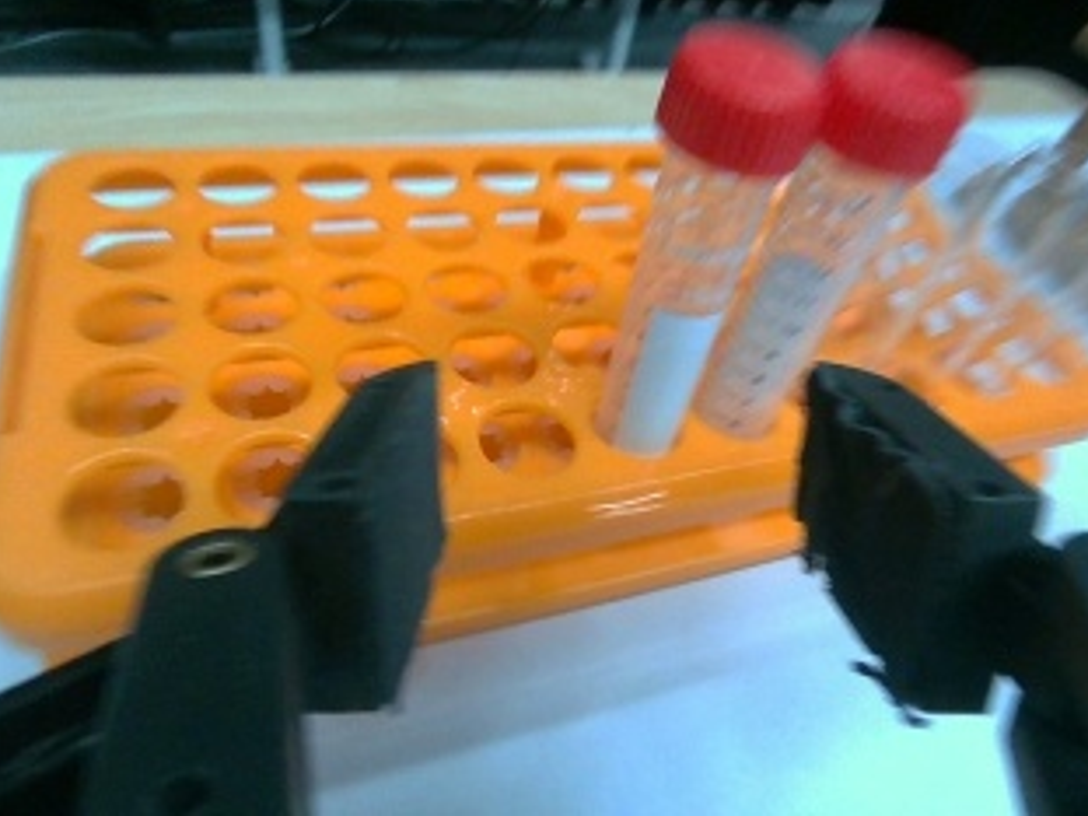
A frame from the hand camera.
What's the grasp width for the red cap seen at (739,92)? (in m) About 0.021 meters.
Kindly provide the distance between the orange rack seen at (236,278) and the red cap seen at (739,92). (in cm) About 11.1 centimeters, straight-line.
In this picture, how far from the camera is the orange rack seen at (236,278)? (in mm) The camera is 159 millimeters from the orange rack seen at (236,278).
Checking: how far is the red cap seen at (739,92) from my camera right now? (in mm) Estimated at 97 millimeters.
